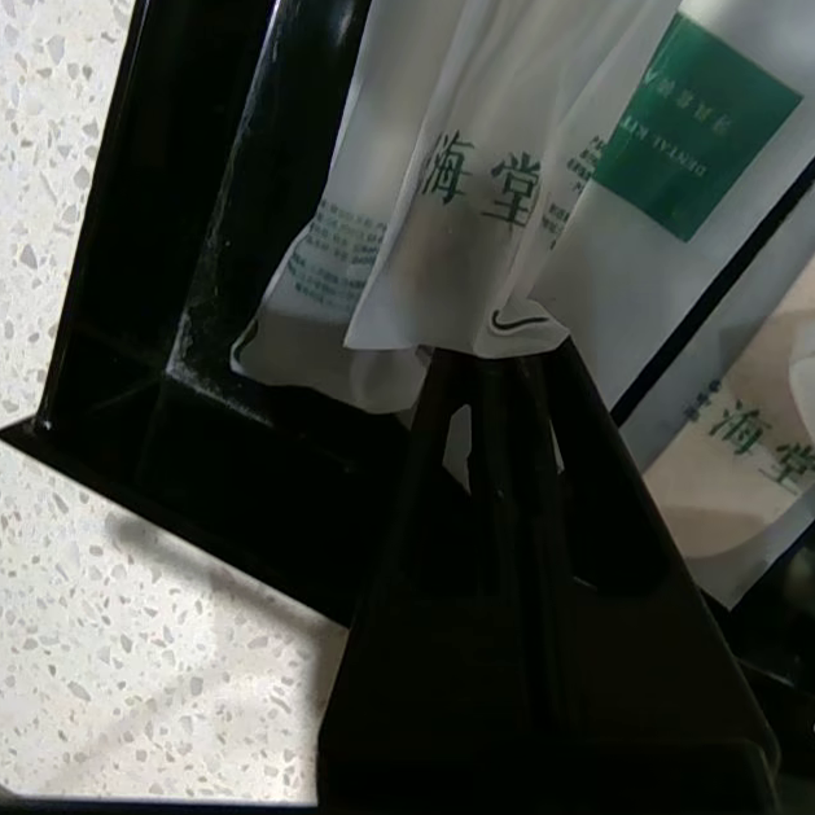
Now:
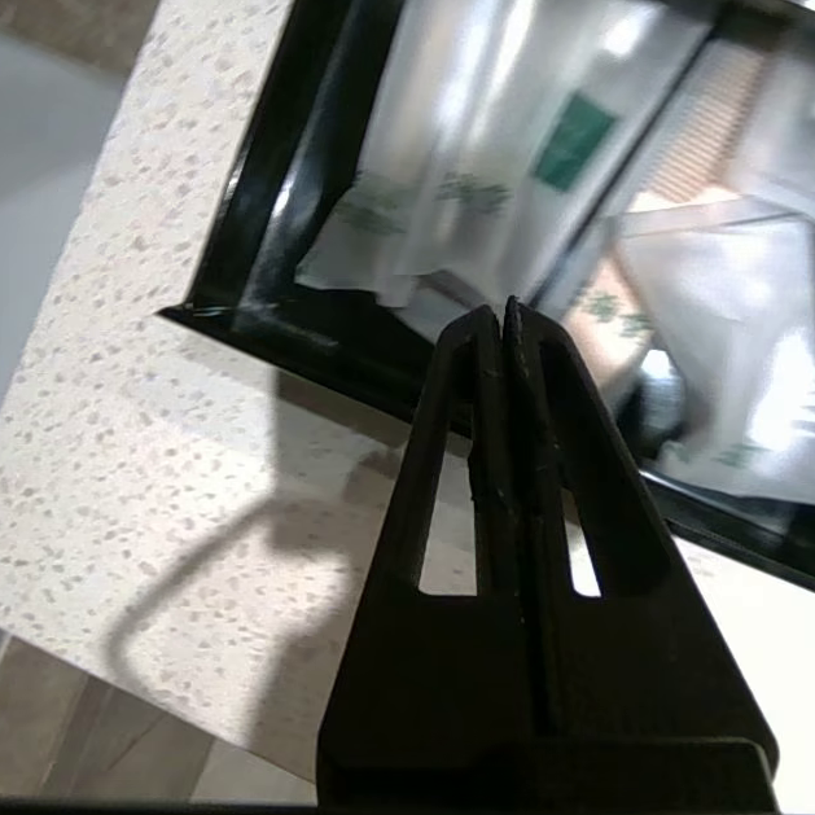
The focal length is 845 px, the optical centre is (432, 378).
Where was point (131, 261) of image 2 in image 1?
[21, 281]
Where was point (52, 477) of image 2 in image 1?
out of view
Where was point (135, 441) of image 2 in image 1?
[49, 530]
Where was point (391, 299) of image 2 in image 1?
[381, 403]
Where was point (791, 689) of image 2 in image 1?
out of view
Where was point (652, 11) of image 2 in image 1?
out of view
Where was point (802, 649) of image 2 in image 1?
out of view
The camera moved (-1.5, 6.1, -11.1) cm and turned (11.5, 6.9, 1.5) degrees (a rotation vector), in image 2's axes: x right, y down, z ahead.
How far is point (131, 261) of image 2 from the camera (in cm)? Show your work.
In image 1: (21, 281)
Lens distortion: small
Corrected for the turn = (21, 281) rotated by (-11.5, -6.9, -1.5) degrees = (-113, 464)
Disparity in x = -113 - 131 = -244 px
Pixels from centre = -113 - 432 = -545 px
Depth = (focal length * move right - pixels from centre * move ahead) / disparity = (845 * (-1.5) - (-545) * (-11.1)) / (-244) = (-1267.5 - 6049.5) / (-244) = -7317 / (-244) = 30.0 cm
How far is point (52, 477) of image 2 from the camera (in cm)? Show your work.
In image 1: out of view, so can't triangulate
Estimated depth: about 30.6 cm
